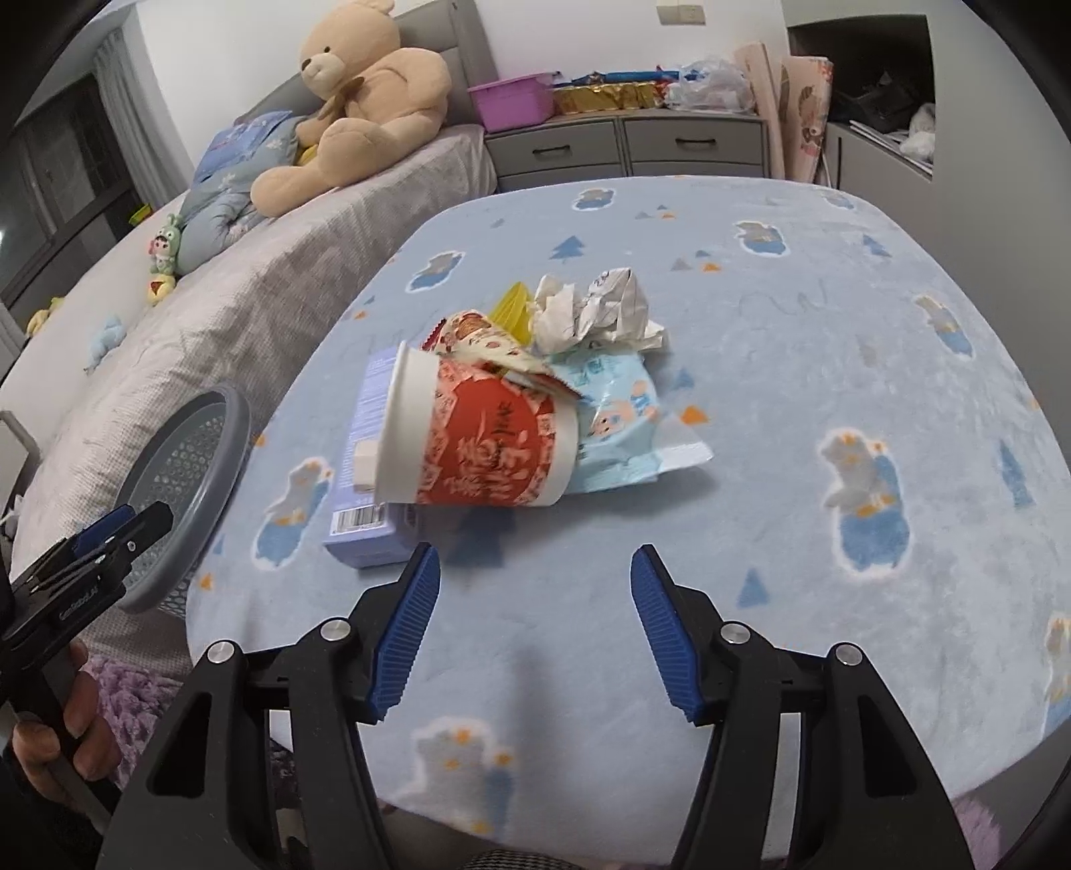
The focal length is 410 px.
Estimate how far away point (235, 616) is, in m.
0.20
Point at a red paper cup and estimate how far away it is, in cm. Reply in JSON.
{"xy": [466, 436], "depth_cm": 15.4}
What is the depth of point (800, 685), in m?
0.06
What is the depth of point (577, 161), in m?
1.11
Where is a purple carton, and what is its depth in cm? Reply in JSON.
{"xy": [366, 533], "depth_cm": 18.0}
